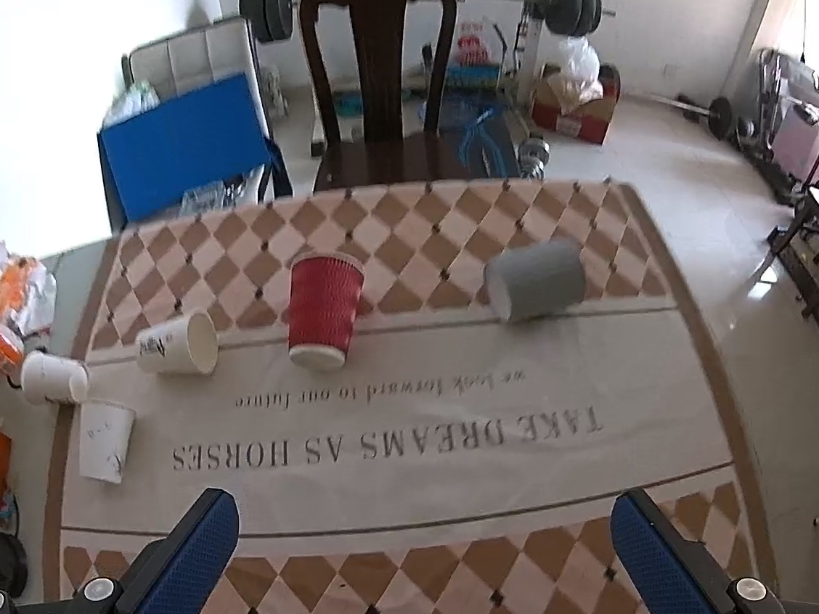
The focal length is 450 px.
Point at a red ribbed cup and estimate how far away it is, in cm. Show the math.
Position in the image: (324, 279)
Endpoints: (321, 369), (328, 253)
Size in the image = √((328 − 321)² + (369 − 253)²) = 116 px
Real size ≈ 12.7 cm
Depth = focal length × real size ÷ size in the image = 450 × 12.7 ÷ 116 = 49.3 cm
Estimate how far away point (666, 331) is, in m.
0.537
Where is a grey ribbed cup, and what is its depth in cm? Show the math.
Position in the image: (538, 279)
Endpoints: (528, 246), (543, 314)
Size in the image = √((543 − 528)² + (314 − 246)²) = 70 px
Real size ≈ 8.0 cm
Depth = focal length × real size ÷ size in the image = 450 × 8.0 ÷ 70 = 51.4 cm
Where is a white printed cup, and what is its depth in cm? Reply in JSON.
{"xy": [46, 377], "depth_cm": 42.1}
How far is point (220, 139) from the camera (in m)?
1.005
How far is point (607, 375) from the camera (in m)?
0.504
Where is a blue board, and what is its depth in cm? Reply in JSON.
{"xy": [203, 135], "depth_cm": 97.9}
